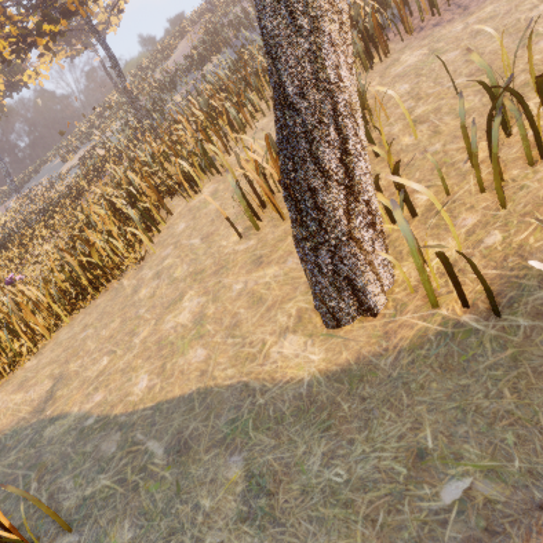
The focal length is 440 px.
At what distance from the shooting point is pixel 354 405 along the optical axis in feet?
12.1

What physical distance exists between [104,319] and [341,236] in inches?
224

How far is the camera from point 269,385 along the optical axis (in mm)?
4380

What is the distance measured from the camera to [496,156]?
4537 millimetres

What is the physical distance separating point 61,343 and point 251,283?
15.0 ft

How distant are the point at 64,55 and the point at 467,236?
184ft

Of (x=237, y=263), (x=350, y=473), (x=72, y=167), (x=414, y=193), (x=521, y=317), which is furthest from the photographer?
(x=72, y=167)

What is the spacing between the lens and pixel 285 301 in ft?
17.9

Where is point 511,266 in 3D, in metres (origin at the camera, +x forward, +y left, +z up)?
(4.16, -2.02, 0.00)

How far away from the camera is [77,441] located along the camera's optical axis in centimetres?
511

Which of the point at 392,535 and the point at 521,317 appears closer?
the point at 392,535

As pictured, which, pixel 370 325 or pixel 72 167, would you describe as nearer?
pixel 370 325

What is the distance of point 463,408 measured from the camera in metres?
3.25

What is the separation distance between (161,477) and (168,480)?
11 centimetres

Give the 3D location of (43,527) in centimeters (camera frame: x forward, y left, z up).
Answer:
(405, 239, -268)

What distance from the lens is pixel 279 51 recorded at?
3.67 metres

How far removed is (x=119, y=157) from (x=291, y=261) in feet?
66.9

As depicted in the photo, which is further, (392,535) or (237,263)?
(237,263)

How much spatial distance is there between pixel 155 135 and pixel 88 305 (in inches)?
603

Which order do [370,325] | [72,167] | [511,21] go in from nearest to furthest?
[370,325]
[511,21]
[72,167]

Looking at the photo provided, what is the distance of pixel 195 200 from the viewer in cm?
1094

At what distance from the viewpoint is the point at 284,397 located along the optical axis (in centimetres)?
414

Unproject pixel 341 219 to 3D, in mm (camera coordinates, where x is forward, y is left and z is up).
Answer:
(4099, -577, 426)
